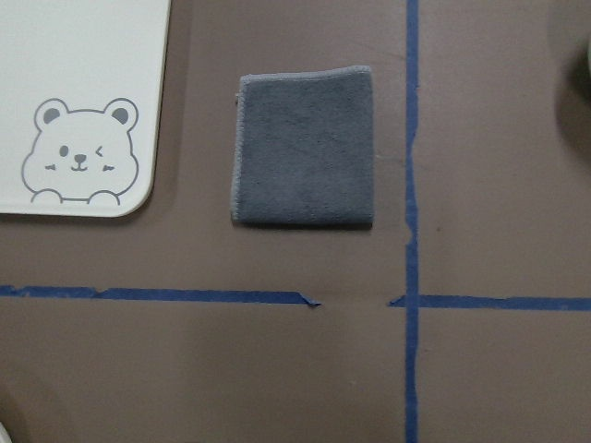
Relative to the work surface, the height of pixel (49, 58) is 0.0 cm.
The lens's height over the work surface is 35.5 cm.
